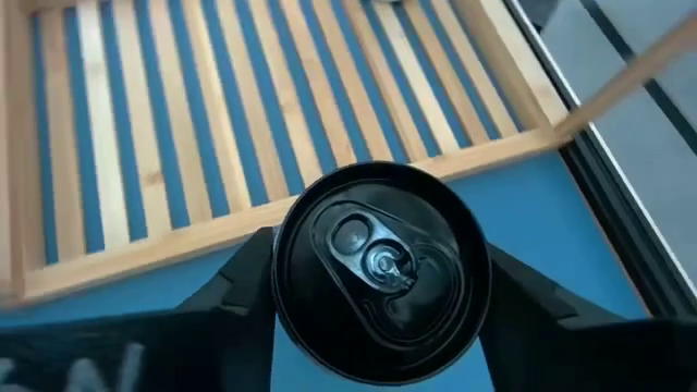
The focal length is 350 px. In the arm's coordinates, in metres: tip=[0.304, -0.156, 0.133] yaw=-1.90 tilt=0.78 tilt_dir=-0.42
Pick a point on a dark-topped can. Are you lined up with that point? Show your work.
Dark-topped can: pixel (379, 256)
Going straight down, the gripper lands at: (389, 257)
Gap right in the image ≈ -0.006 m
Gap up in the image ≈ -0.004 m
Image right, in the arm's axes = (cos(yaw), sin(yaw)) = (cos(-1.90), sin(-1.90)) = (-0.323, -0.946)
Image up, in the arm's axes = (-sin(yaw), cos(yaw)) = (0.946, -0.323)
Move = gap right × image right + gap up × image up = -0.006 × (-0.323, -0.946) + (-0.004) × (0.946, -0.323) = (-0.002, 0.007) m
Target = tip + move = (0.304, -0.156) + (-0.002, 0.007) = (0.302, -0.149) m
Distance to move = √((-0.002)² + 0.007²) = 0.007 m
Lined up (within 0.02 m)? 0.007 < 0.02, so yes
